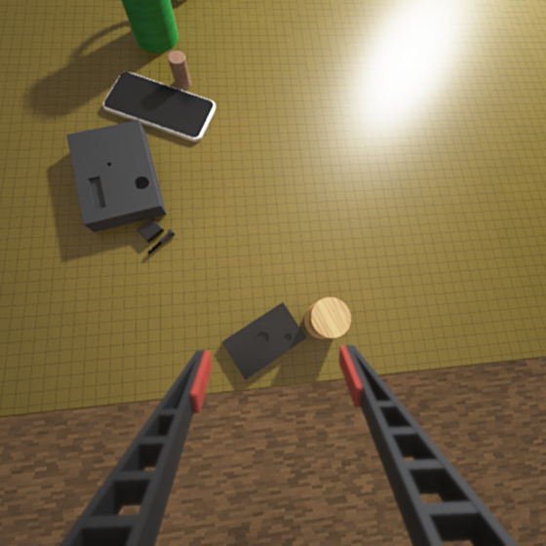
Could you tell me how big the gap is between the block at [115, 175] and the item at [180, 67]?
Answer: 9 centimeters
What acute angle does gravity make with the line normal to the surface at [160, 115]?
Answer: 0°
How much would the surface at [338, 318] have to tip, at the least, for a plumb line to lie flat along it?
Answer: 90°
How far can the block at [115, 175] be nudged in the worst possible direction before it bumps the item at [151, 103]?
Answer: 1 centimeter
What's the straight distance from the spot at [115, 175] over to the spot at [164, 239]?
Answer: 11 centimeters
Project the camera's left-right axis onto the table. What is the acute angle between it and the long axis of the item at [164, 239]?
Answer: 48°
